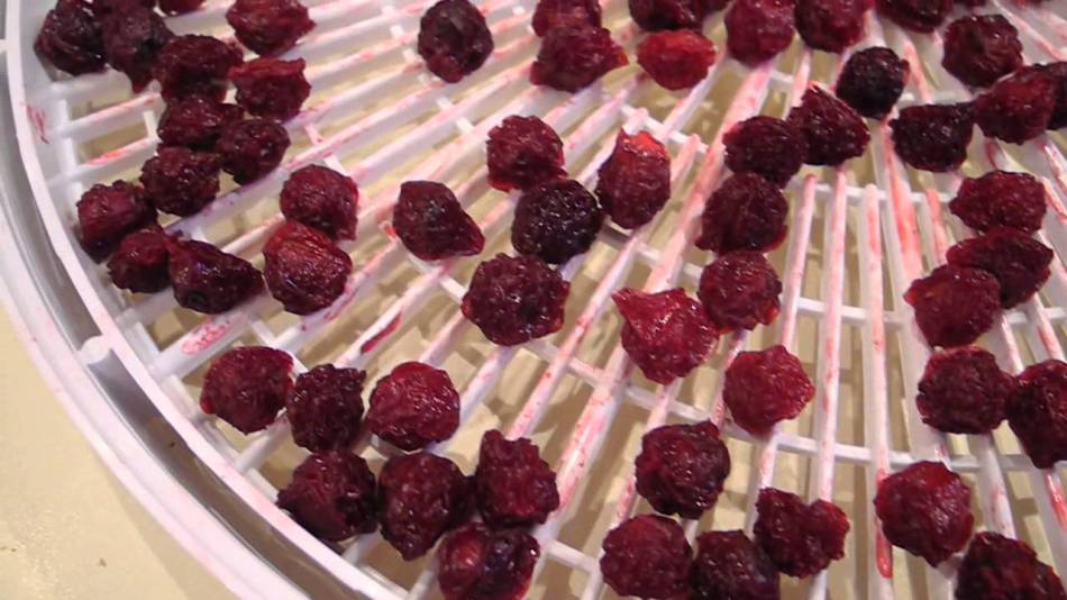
The shriveled dried cherry at <516, 299> width? Reply in plain English. Answer: The shriveled dried cherry at <516, 299>: about 0.014 metres.
The dried cherry at <664, 333> width? Reply in plain English. Answer: The dried cherry at <664, 333>: about 0.014 metres.
How far is the shriveled dried cherry at <516, 299> from the dried cherry at <664, 333>? Reply in plain English. Answer: Straight line: 0.025 metres.
For this image, determine the depth of the shriveled dried cherry at <516, 299>. Reply in plain English. Answer: About 0.235 metres.
